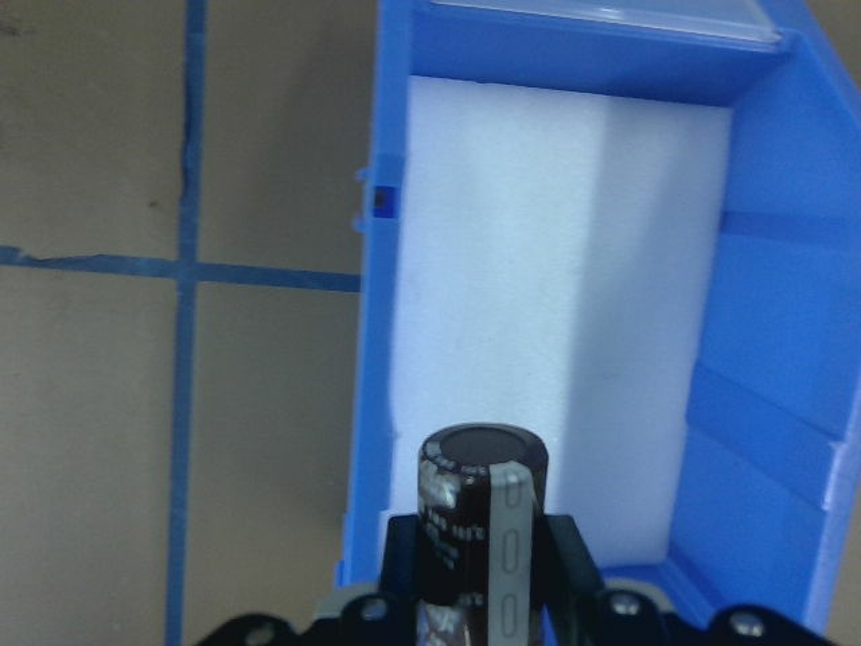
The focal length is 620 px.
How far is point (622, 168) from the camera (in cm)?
33.9
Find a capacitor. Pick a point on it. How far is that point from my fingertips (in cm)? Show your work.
Where the fingertips would meet: pixel (480, 552), depth: about 16.0 cm
Capacitor: pixel (482, 471), depth: about 13.8 cm
Forward = object depth - fingertip depth = 13.8 - 16.0 = -2.2 cm
Right of the fingertips: about -0.1 cm
Down from the fingertips: about -2.6 cm
Straight-line distance = sqrt(forward^2 + right^2 + down^2) = sqrt((-2.2)^2 + (-0.1)^2 + (-2.6)^2) = 3.4 cm
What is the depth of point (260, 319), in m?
0.342
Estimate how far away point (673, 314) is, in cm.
35.9
